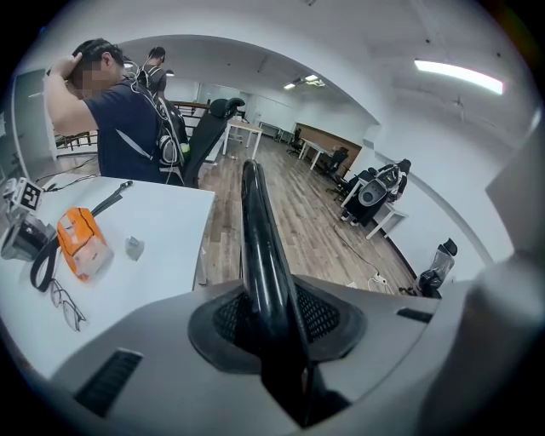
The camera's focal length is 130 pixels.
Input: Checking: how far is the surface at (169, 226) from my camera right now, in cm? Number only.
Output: 26.8
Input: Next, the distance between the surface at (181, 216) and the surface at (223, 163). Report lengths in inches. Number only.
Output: 94.4
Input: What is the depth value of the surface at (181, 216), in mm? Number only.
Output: 300
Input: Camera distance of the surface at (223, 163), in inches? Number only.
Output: 92.8
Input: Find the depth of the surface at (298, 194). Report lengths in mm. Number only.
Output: 2400
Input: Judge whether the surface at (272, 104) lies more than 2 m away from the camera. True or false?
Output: True
